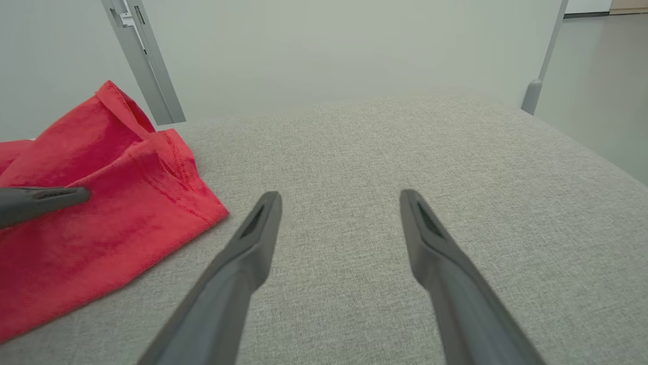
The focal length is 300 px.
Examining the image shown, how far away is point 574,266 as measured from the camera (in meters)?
0.199

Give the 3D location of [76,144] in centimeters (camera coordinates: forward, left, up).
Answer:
(24.8, 21.0, 3.2)

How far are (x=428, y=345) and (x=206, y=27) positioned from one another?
0.691m

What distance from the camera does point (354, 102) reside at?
450 mm

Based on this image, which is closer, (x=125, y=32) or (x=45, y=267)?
(x=45, y=267)

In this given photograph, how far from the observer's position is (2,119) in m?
0.663

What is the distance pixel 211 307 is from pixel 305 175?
0.227 meters

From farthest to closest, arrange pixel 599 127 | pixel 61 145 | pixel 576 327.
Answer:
pixel 599 127 → pixel 61 145 → pixel 576 327

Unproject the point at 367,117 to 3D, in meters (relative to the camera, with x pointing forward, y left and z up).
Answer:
(0.391, -0.058, 0.086)

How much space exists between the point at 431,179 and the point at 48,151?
0.329 metres

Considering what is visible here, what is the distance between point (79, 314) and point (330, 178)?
0.688 ft

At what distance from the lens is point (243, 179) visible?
0.290 meters

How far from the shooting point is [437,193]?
0.853 feet

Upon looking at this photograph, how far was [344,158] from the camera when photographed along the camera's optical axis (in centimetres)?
30.9

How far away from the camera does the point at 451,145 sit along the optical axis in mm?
321

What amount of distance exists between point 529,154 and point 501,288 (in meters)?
0.180

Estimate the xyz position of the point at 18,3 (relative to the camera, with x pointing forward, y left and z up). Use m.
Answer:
(0.542, 0.600, 0.350)

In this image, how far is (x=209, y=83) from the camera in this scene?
0.689 m

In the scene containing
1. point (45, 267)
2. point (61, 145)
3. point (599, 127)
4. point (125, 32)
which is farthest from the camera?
point (599, 127)

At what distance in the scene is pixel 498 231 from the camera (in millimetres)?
224

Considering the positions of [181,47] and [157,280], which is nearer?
[157,280]

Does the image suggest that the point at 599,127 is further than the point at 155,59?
Yes

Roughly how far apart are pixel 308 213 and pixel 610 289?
8.48 inches
